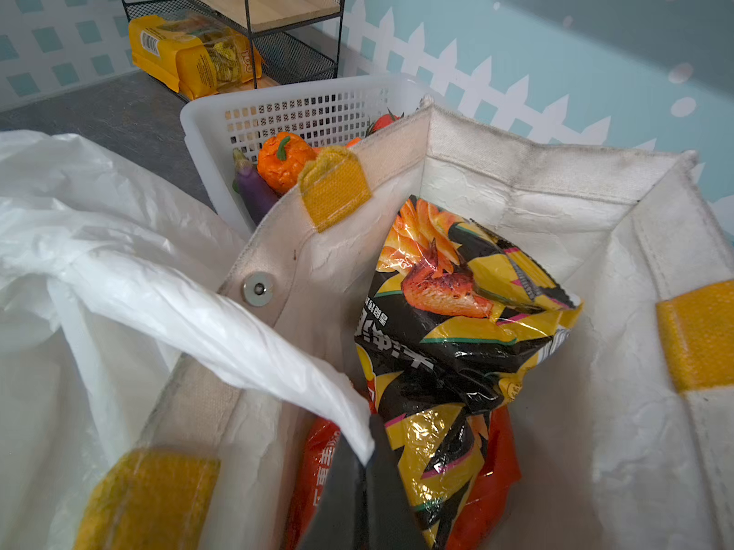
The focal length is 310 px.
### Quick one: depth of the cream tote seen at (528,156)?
It's about 178 mm away.

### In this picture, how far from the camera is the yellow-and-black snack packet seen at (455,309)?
185 mm from the camera.

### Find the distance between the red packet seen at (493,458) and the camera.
Roughly 202 mm.

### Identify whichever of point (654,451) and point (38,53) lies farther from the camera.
The more distant is point (38,53).

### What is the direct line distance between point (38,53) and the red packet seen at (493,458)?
~801 mm

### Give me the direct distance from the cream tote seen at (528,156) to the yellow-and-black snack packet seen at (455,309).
I'd say 94 mm.

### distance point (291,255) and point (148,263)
Around 70 mm.

